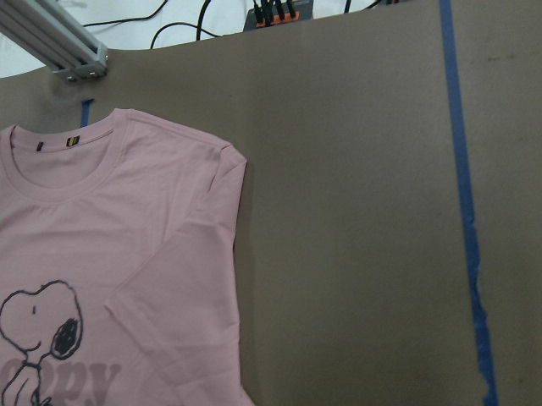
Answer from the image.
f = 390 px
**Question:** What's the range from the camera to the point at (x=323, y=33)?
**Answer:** roughly 0.402 m

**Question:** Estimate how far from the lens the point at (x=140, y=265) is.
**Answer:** roughly 0.389 m

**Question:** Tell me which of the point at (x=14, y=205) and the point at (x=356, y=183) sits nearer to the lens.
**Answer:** the point at (x=356, y=183)

